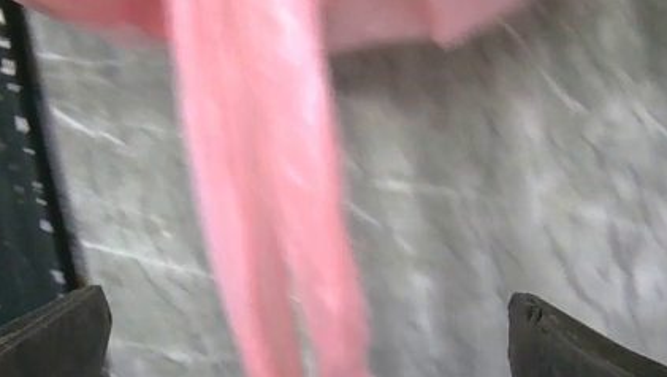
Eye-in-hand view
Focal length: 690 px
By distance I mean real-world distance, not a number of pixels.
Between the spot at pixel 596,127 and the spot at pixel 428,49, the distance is 6.3 cm.
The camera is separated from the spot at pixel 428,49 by 24.2 cm.
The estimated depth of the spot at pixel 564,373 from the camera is 11.1 cm.
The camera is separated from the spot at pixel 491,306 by 24.9 cm.
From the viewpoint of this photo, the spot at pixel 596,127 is 23.6 cm away.
